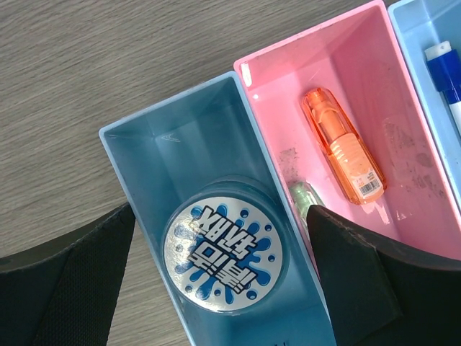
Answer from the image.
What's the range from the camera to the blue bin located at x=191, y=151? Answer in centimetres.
roughly 20.3 centimetres
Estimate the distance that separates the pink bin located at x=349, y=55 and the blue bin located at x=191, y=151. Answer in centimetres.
roughly 12.2 centimetres
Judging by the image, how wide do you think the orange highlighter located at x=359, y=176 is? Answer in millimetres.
roughly 25 millimetres
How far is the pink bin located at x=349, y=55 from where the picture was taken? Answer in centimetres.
roughly 17.8 centimetres
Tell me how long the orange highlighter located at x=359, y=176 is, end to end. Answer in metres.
roughly 0.086 metres
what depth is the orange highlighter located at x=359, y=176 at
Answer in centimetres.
roughly 18.9 centimetres
